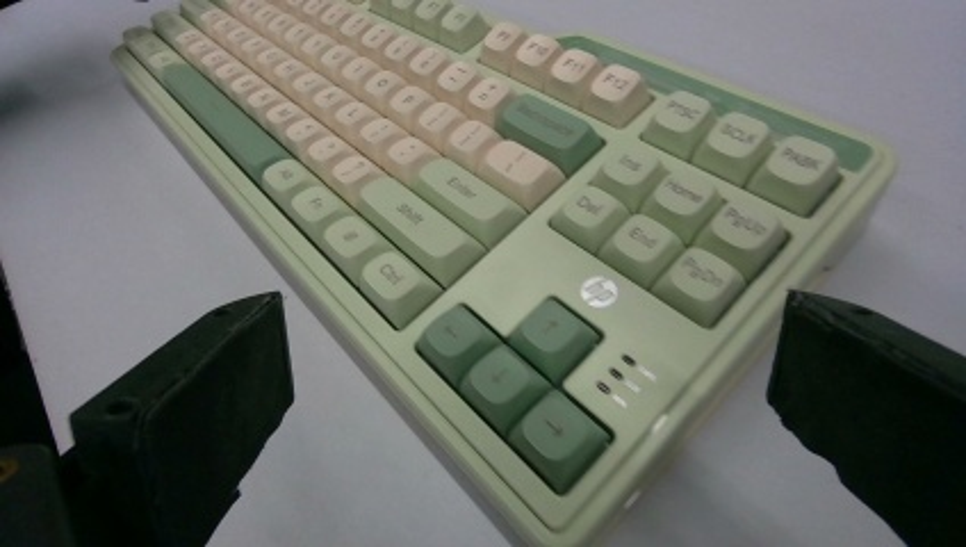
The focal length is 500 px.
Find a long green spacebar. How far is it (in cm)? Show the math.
Pixel: (240, 135)
Edges: (208, 132), (235, 104)
Apparent size = sqrt((235 - 208)^2 + (132 - 104)^2) = 39 px
True size: about 1.7 cm
Distance = focal length * true size / apparent size = 500 * 1.7 / 39 = 21.8 cm
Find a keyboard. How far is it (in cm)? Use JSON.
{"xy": [545, 210], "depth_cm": 15.9}
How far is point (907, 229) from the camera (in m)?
0.164
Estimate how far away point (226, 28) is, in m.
0.267
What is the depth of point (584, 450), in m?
0.114
